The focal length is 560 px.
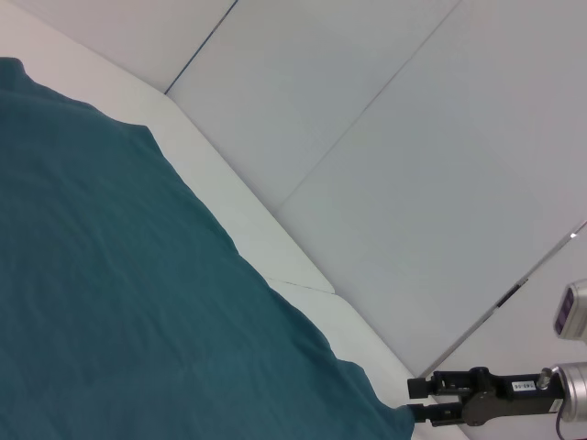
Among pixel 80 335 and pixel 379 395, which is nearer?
pixel 80 335

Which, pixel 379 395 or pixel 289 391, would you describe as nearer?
pixel 289 391

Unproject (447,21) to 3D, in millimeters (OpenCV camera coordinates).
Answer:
(250, -317, 882)

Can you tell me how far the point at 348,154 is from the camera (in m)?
0.945

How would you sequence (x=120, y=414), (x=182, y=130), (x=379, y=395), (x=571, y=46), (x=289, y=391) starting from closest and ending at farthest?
(x=120, y=414)
(x=289, y=391)
(x=379, y=395)
(x=571, y=46)
(x=182, y=130)

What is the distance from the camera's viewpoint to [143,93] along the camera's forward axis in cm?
102.2

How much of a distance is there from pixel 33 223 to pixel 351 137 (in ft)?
2.052

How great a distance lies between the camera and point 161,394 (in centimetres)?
36.1

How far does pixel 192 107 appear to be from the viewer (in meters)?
1.127

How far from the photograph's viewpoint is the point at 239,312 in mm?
550

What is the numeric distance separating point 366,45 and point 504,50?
22.7 centimetres

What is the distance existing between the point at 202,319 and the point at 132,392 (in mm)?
143

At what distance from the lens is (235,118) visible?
42.33 inches

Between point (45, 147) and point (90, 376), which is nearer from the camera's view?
point (90, 376)

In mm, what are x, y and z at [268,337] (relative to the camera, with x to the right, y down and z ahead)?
(-19, 112, 547)

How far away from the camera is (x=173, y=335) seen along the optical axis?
42.8cm

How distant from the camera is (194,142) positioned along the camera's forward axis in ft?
3.292

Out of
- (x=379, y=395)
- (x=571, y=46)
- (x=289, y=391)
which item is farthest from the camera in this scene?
(x=571, y=46)

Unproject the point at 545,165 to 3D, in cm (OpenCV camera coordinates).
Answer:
(35.8, -8.1, 78.3)

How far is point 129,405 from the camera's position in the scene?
33.1cm

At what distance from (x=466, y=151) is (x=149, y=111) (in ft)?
1.703

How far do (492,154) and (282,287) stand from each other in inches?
14.64

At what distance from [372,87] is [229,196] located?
30.2 centimetres
